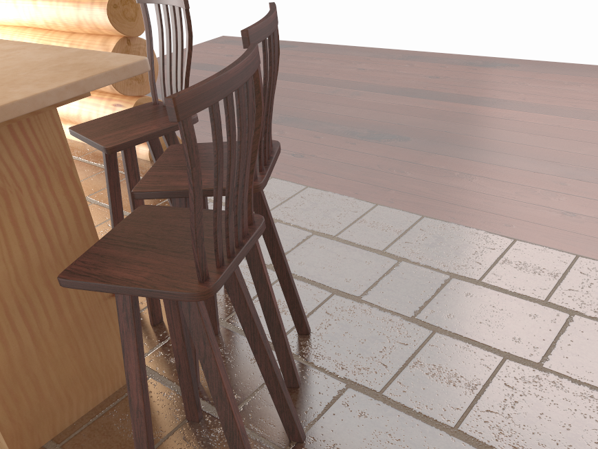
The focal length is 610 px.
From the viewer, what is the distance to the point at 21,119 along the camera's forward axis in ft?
5.66

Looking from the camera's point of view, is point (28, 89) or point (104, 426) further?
point (104, 426)

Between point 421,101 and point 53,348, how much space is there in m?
3.65

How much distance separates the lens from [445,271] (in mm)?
2832

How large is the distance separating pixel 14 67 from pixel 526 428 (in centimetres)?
197

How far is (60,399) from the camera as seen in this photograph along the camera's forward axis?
2209 mm

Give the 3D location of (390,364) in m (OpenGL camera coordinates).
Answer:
(0.35, -0.54, -2.34)

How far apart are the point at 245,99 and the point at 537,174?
267 cm

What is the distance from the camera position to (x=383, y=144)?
4254 mm

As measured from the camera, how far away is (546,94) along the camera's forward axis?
4755 millimetres

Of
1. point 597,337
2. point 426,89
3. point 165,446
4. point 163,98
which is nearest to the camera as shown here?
point 165,446

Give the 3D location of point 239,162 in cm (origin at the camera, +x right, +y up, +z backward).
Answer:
(-14, 14, -143)

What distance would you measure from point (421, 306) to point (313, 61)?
4.36 m

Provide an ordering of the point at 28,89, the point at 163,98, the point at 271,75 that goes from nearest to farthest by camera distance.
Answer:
the point at 28,89, the point at 271,75, the point at 163,98

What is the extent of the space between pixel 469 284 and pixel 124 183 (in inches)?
97.9

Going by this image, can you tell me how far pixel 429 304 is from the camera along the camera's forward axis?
263 cm

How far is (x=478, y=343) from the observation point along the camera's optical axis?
7.80 ft

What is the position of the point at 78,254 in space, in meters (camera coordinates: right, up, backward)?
(-0.76, -0.10, -2.13)

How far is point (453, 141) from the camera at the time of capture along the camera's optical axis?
13.6 feet

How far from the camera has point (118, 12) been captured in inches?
155

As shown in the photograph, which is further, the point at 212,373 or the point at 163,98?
the point at 163,98

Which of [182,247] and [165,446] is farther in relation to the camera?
[165,446]

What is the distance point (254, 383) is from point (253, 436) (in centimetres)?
26
